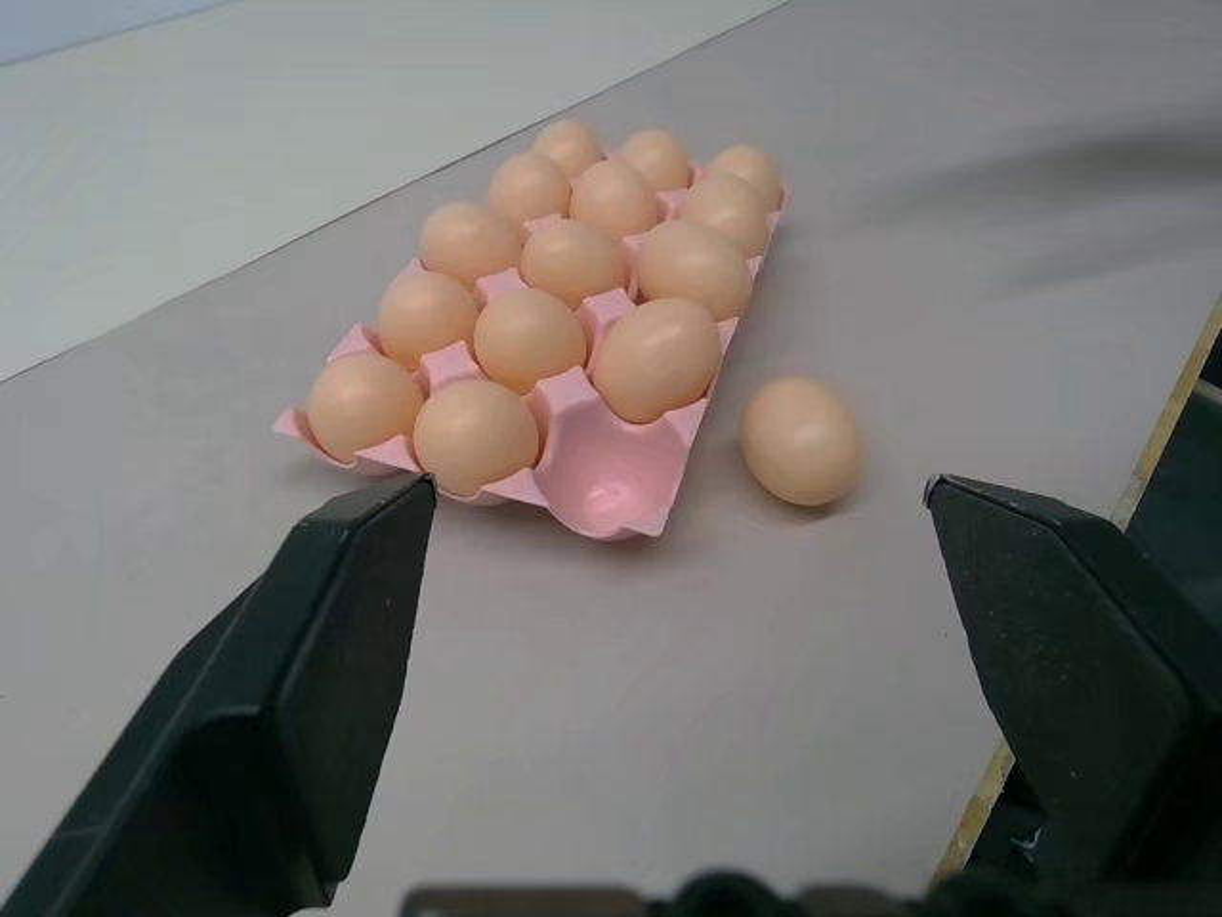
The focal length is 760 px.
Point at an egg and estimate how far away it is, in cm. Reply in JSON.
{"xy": [659, 354], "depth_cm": 24.6}
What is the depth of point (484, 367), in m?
0.258
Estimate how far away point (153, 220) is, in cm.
38.6
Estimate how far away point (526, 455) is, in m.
0.232
